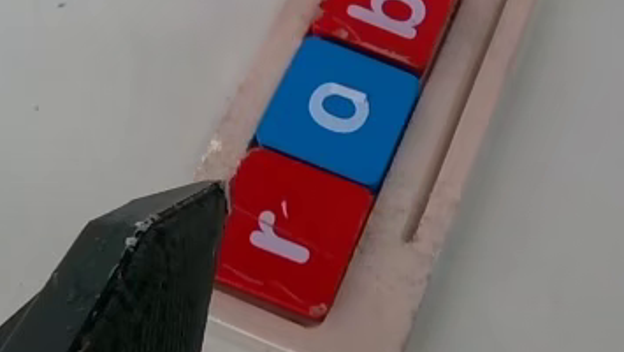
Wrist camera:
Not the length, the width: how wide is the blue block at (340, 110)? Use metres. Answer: 0.031 metres
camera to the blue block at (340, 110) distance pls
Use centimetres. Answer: 16.3 centimetres
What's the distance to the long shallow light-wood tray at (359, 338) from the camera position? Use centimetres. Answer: 15.0 centimetres
